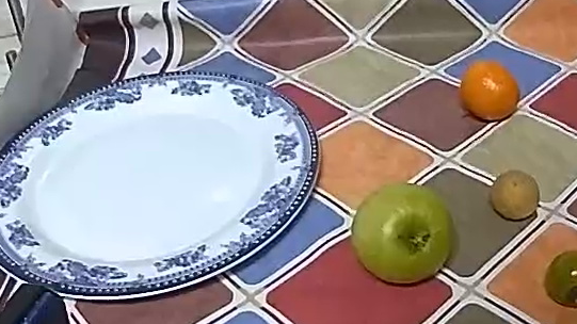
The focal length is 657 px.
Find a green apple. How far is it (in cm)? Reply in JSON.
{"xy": [403, 234], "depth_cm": 30.4}
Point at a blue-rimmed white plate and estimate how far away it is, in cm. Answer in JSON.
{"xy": [151, 184], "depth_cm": 39.8}
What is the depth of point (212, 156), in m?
0.415
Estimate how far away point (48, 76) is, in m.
0.478
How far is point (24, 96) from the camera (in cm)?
44.1
